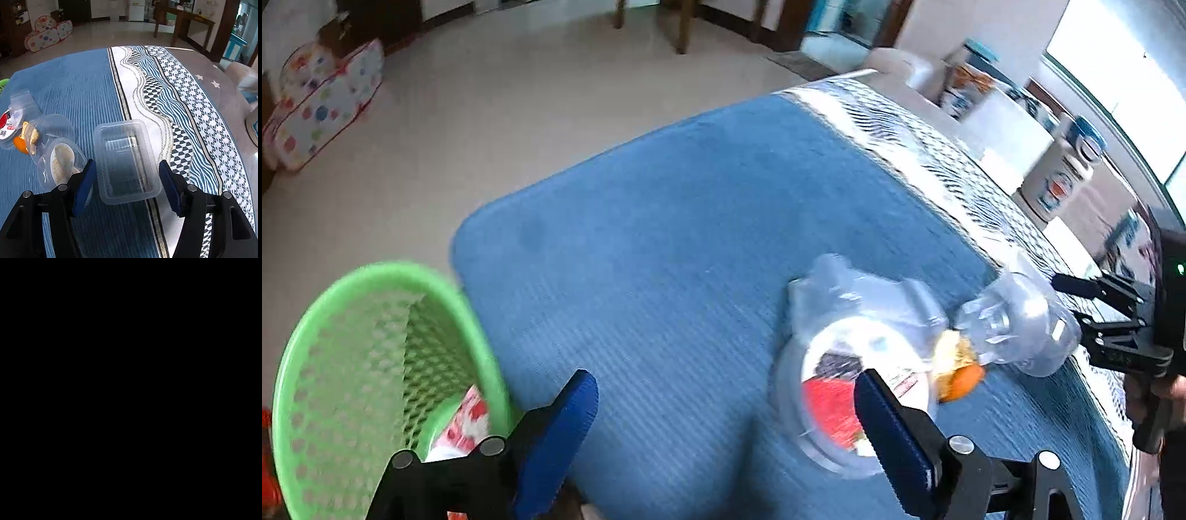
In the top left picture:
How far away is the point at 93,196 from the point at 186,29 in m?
3.275

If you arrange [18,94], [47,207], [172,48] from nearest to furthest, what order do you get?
[47,207], [18,94], [172,48]

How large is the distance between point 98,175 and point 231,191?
0.191 metres

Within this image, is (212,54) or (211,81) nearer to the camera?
(211,81)

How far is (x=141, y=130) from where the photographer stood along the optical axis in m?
0.177

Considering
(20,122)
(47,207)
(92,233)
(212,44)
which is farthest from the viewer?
(212,44)

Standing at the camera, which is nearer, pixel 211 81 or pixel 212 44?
pixel 211 81

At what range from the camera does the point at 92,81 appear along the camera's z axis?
0.231m

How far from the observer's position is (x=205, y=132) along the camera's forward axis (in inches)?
7.12

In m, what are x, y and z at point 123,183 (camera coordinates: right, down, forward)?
(-0.006, 0.063, 0.141)

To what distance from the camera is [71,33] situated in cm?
240.4

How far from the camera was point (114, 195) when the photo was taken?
0.132 metres

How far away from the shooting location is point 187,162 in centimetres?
15.7

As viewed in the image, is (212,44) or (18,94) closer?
(18,94)

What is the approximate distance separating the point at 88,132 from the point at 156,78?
165 mm

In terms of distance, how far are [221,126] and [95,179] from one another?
215 millimetres

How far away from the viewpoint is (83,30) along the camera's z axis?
2.481 m

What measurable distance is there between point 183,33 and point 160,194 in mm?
3287

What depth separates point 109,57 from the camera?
278 mm

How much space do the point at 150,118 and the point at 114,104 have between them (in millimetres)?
61

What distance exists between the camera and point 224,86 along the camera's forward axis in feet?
0.821

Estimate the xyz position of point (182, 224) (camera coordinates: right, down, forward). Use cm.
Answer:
(6.4, 11.4, 11.4)

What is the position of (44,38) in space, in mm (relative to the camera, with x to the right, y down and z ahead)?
(-1774, -1918, 1774)
